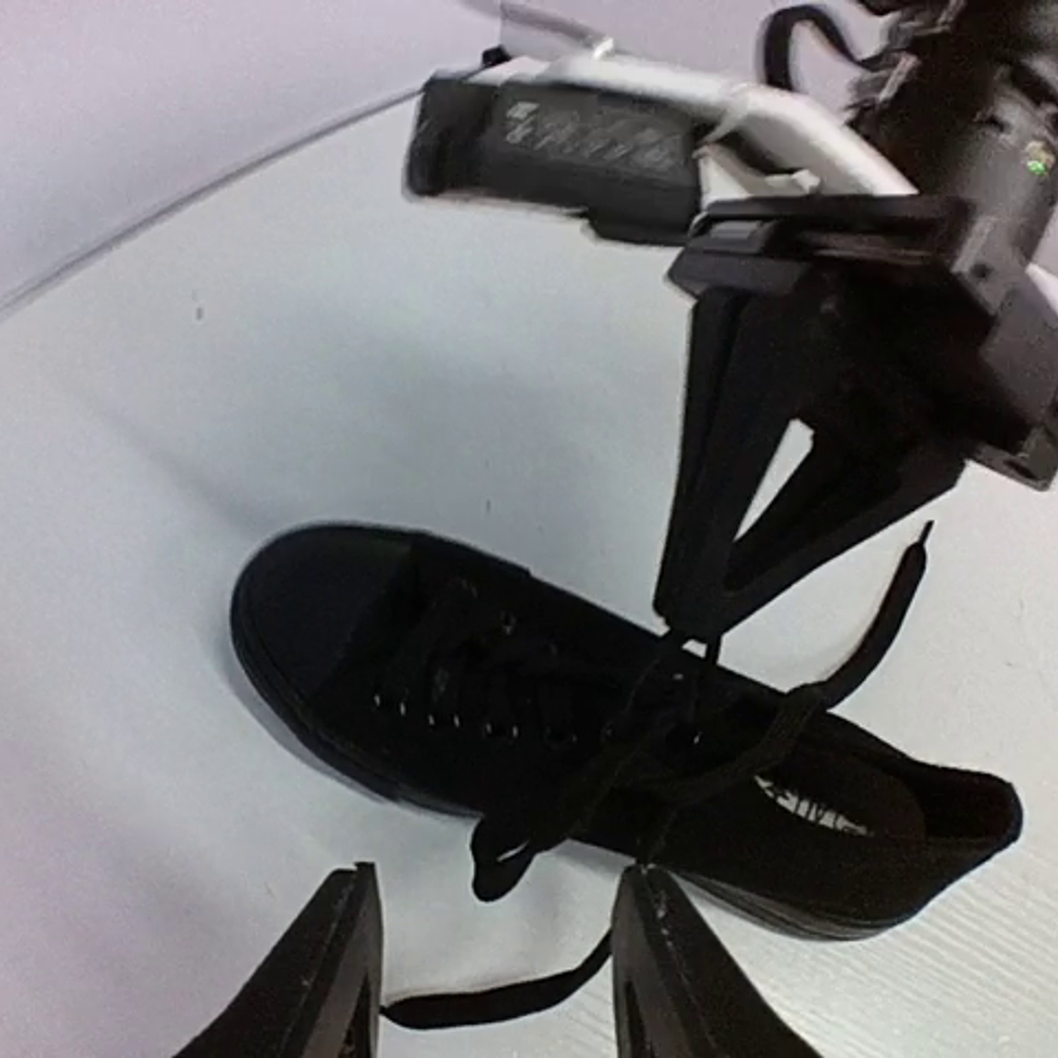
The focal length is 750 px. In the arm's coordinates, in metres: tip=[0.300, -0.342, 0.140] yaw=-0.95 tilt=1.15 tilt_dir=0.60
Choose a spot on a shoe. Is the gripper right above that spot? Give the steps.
Shoe: at (446, 677)
Going straight down, the gripper lands at: (491, 978)
Offset right in the picture ≈ -0.015 m
Offset up in the picture ≈ 0.078 m
Picture right, in the arm's axes = (cos(yaw), sin(yaw)) = (cos(-0.95), sin(-0.95)) = (0.582, -0.813)
Picture up, in the arm's axes = (-sin(yaw), cos(yaw)) = (0.813, 0.582)
Move = offset right × picture right + offset up × picture up = -0.015 × (0.582, -0.813) + 0.078 × (0.813, 0.582) = (0.055, 0.058) m
Target = tip + move = (0.300, -0.342) + (0.055, 0.058) = (0.355, -0.284) m
Distance to move = √(0.055² + 0.058²) = 0.080 m
Lined up (within 0.02 m)? 0.080 ≥ 0.02, so no
